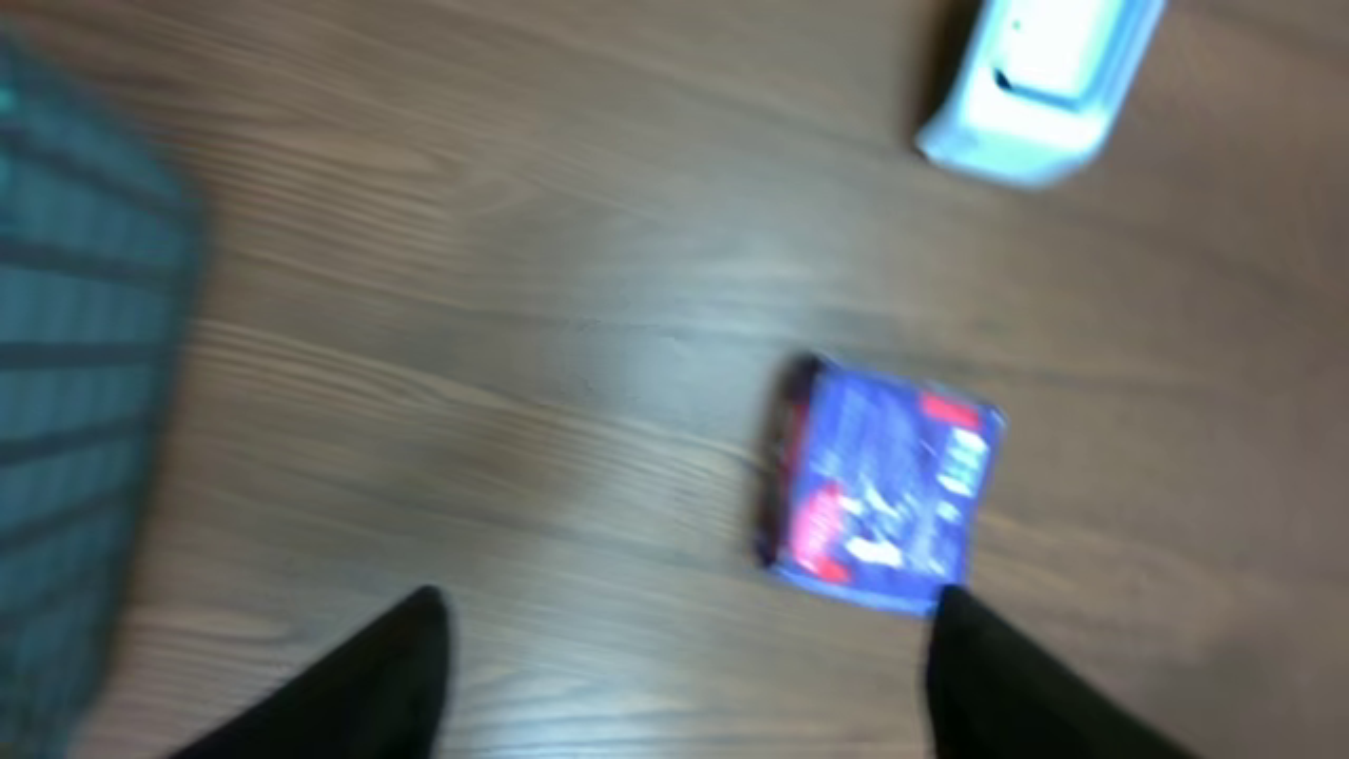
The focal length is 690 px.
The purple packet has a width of 11 centimetres.
